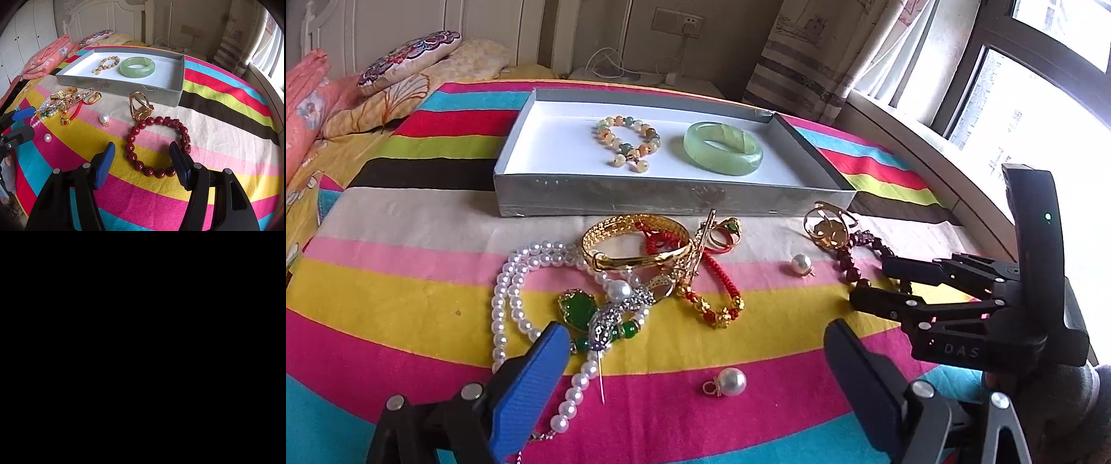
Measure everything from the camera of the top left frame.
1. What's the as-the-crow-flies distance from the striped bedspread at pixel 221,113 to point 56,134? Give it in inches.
around 11.2in
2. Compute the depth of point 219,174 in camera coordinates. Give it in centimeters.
around 6.4cm
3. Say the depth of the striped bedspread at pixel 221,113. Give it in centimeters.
around 15.9cm
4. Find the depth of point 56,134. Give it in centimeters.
around 13.5cm
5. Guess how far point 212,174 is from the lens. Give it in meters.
around 0.066m
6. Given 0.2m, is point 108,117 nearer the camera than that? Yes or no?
yes
